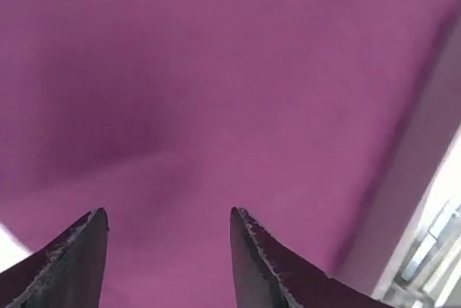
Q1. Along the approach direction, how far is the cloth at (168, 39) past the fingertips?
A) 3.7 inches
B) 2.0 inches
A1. B

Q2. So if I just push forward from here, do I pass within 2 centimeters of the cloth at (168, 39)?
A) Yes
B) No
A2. B

